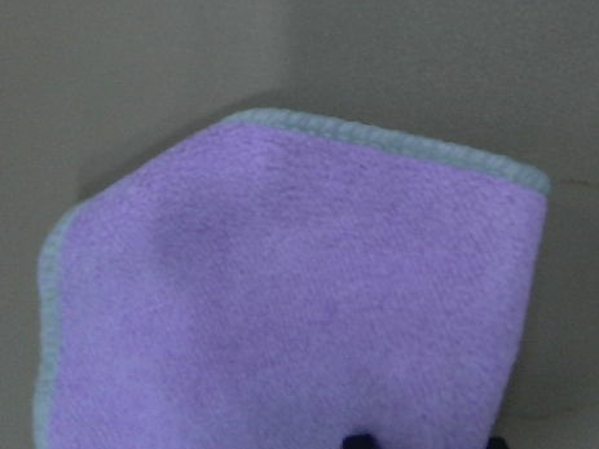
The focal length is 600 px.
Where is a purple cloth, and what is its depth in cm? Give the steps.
Position in the image: (276, 293)
Edges: (40, 284), (529, 284)
Apparent size = 529 − 40 = 489 px
Physical size ≈ 13.9 cm
Distance = focal length × physical size / apparent size = 600 × 13.9 / 489 = 17.1 cm
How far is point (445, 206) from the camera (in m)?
0.161
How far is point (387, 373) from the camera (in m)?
0.161
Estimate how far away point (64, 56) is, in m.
0.171
